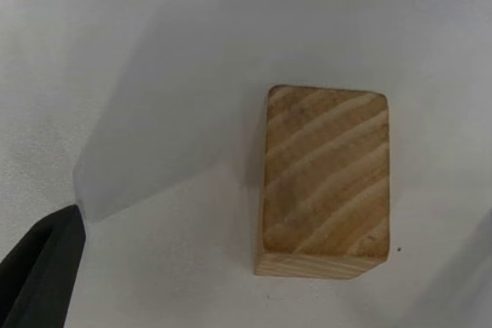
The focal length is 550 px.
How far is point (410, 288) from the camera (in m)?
0.14
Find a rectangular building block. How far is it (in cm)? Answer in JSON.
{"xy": [325, 175], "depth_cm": 10.9}
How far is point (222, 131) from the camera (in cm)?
11.9
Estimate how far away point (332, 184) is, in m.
0.11
